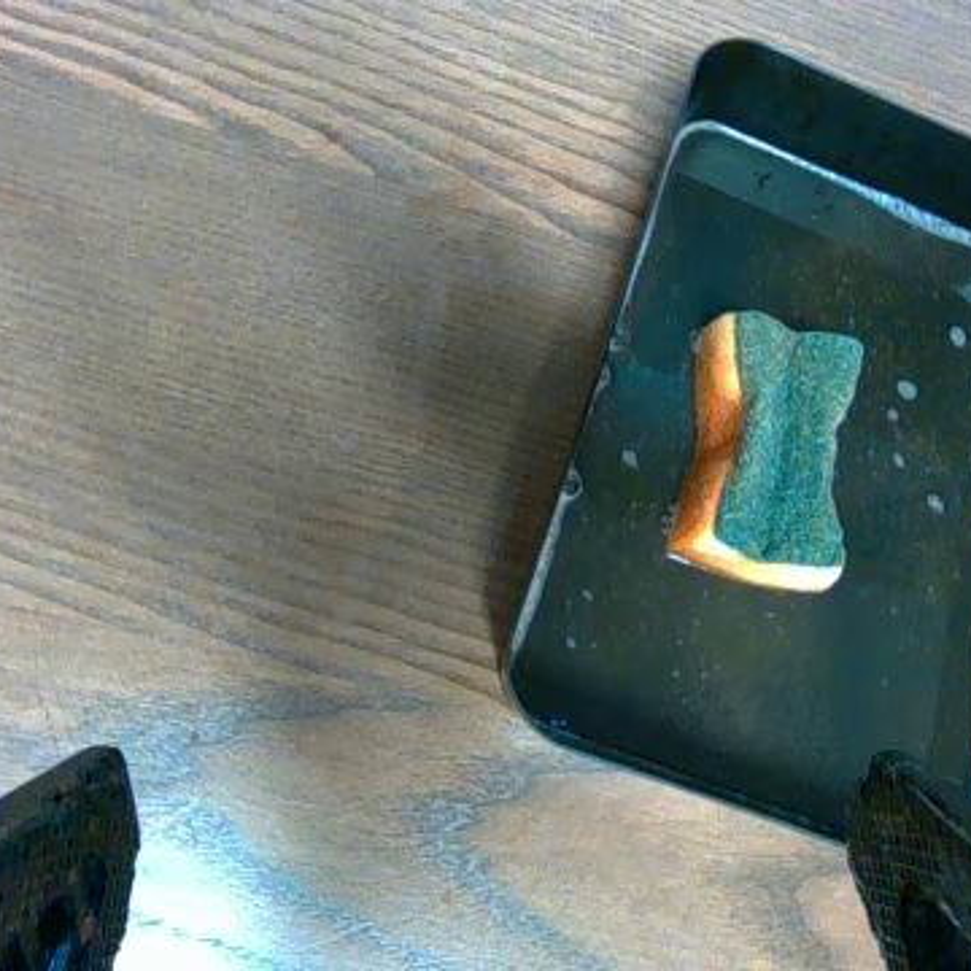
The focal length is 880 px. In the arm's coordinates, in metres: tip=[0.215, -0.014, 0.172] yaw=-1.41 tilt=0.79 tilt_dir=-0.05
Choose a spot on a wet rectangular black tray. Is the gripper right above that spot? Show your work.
Wet rectangular black tray: pixel (845, 219)
Going straight down, the gripper lands at: (364, 776)
Error right in the picture ≈ 0.183 m
Error up in the picture ≈ 0.220 m
Picture right, in the arm's axes = (cos(yaw), sin(yaw)) = (cos(-1.41), sin(-1.41)) = (0.160, -0.987)
Picture up, in the arm's axes = (-sin(yaw), cos(yaw)) = (0.987, 0.160)
Move = error right × picture right + error up × picture up = 0.183 × (0.160, -0.987) + 0.220 × (0.987, 0.160) = (0.246, -0.145) m
Goal = tip + move = (0.215, -0.014) + (0.246, -0.145) = (0.461, -0.159) m
Distance to move = √(0.246² + (-0.145)²) = 0.286 m
Lined up (within 0.02 m)? 0.286 ≥ 0.02, so no
